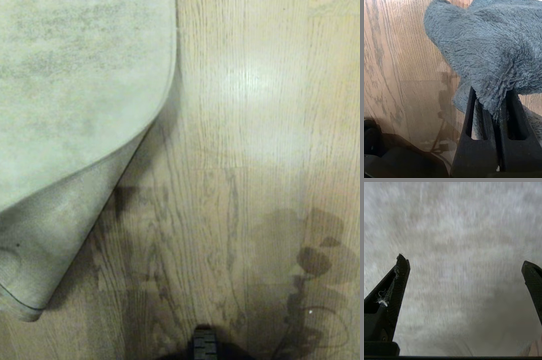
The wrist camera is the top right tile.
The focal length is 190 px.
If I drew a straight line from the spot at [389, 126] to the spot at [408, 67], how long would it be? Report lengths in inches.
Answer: ~7.7 in.
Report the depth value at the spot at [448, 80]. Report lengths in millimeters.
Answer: ~495 mm.
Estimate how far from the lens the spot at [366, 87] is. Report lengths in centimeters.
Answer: ~54.5 cm.
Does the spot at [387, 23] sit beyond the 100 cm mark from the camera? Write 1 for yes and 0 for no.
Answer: 0
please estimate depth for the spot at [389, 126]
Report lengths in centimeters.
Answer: ~58.1 cm.
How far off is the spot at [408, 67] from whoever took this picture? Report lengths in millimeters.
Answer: ~502 mm.
